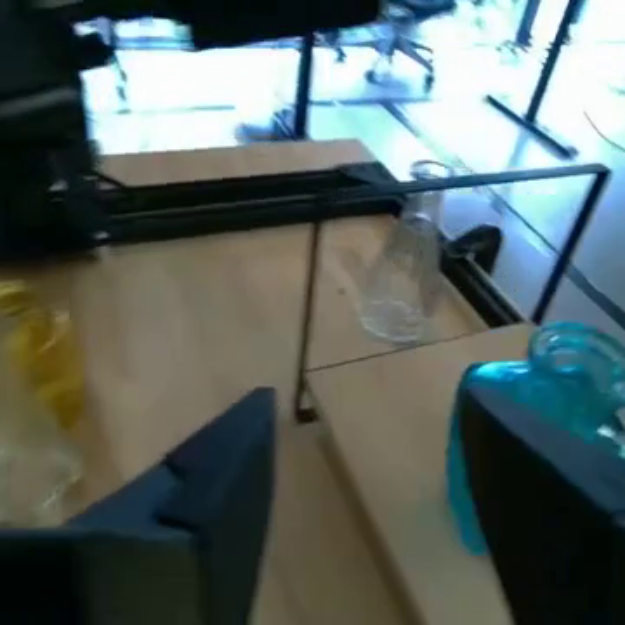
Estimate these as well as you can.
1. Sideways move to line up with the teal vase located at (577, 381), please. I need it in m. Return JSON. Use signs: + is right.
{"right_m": 0.101}
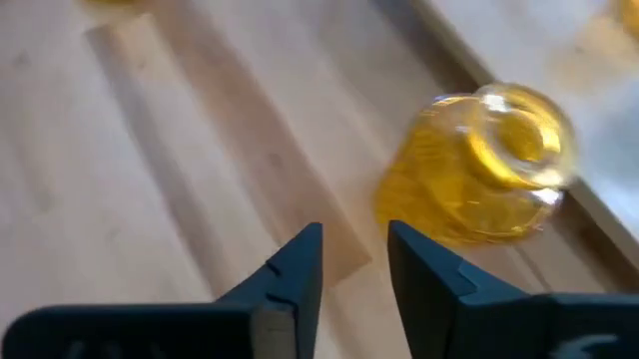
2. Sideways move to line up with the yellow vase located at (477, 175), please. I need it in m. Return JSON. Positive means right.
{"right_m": 0.047}
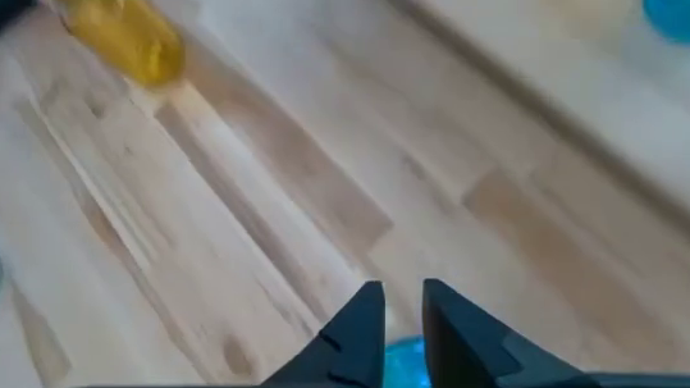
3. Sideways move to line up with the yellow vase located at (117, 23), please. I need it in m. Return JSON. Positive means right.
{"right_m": -0.212}
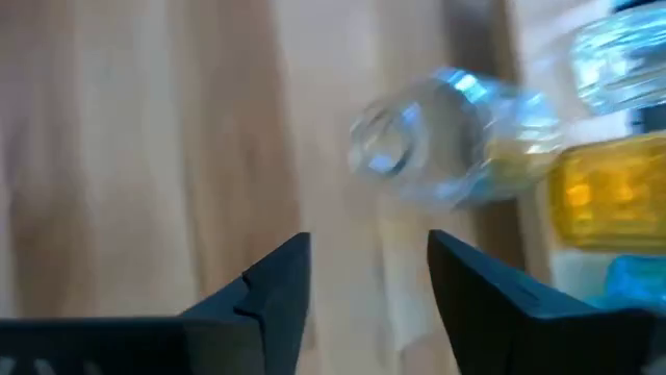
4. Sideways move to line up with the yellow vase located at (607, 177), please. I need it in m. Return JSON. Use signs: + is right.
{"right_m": 0.120}
